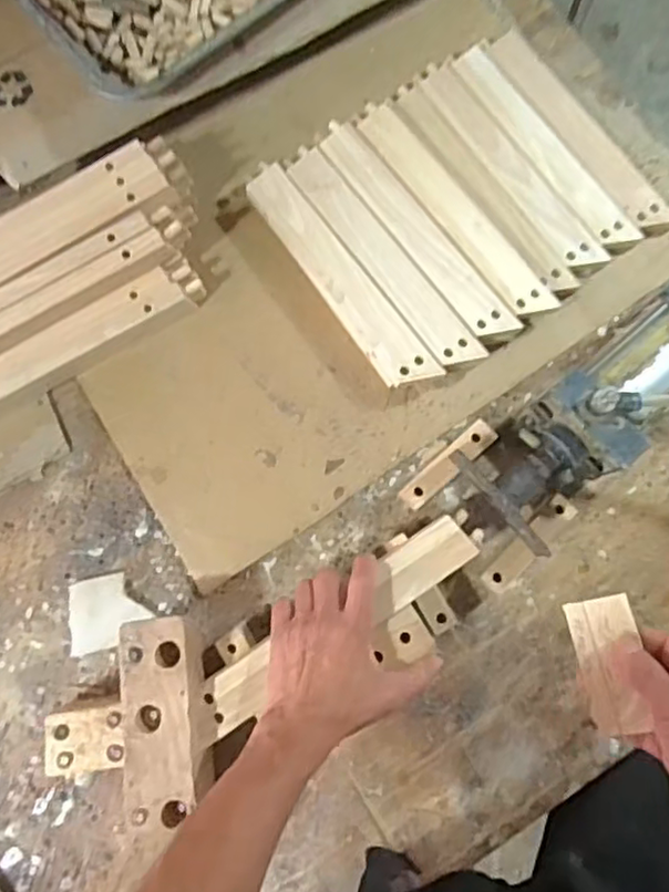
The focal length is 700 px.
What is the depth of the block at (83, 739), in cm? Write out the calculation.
Edge pixels: (44, 739), (124, 739)
Physical span ≈ 6.8 cm
Span in the image = 124 − 44 = 80 px
Depth = focal length × physical span ÷ span in the image = 700 × 6.8 ÷ 80 = 59.5 cm
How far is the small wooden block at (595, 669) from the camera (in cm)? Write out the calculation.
Edge pixels: (595, 598), (629, 740)
Physical span ≈ 10.2 cm
Span in the image = √((629 − 595)² + (740 − 598)²) = 146 px
Depth = focal length × physical span ÷ span in the image = 700 × 10.2 ÷ 146 = 48.9 cm
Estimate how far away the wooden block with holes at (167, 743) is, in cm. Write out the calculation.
Edge pixels: (160, 617), (167, 840)
Physical span ≈ 18.9 cm
Span in the image = √((167 − 160)² + (840 − 617)²) = 223 px
Depth = focal length × physical span ÷ span in the image = 700 × 18.9 ÷ 223 = 59.3 cm
